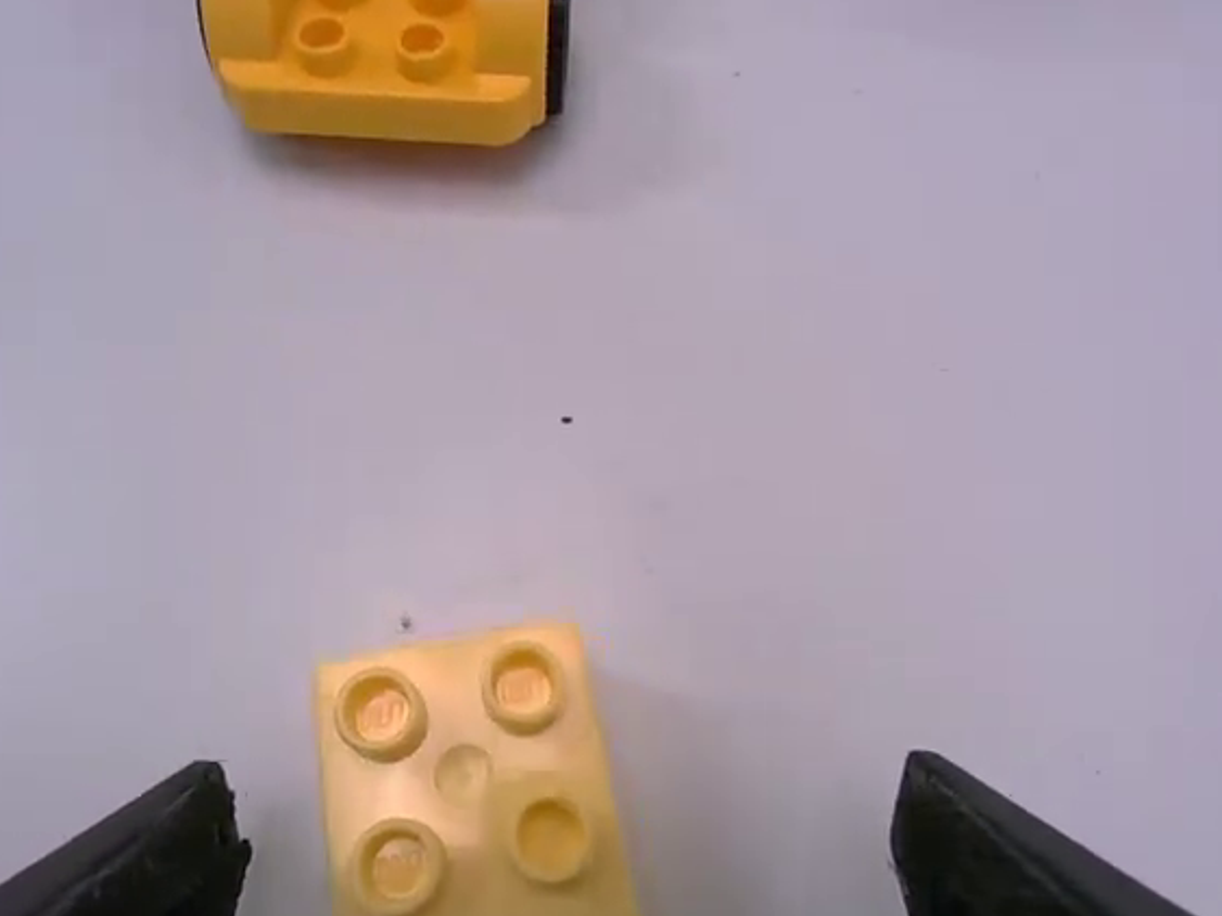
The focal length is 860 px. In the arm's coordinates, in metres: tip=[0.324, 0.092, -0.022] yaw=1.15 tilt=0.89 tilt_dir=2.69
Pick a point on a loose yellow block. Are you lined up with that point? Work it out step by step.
Loose yellow block: pixel (472, 873)
Going straight down, the gripper lands at: (566, 806)
Gap right in the image ≈ -0.010 m
Gap up in the image ≈ -0.007 m
Image right, in the arm's axes = (cos(yaw), sin(yaw)) = (cos(1.15), sin(1.15)) = (0.408, 0.913)
Image up, in the arm's axes = (-sin(yaw), cos(yaw)) = (-0.913, 0.408)
Move = gap right × image right + gap up × image up = -0.010 × (0.408, 0.913) + (-0.007) × (-0.913, 0.408) = (0.002, -0.012) m
Goal = tip + move = (0.324, 0.092) + (0.002, -0.012) = (0.326, 0.080) m
Distance to move = √(0.002² + (-0.012)²) = 0.012 m
Lined up (within 0.02 m)? 0.012 < 0.02, so yes
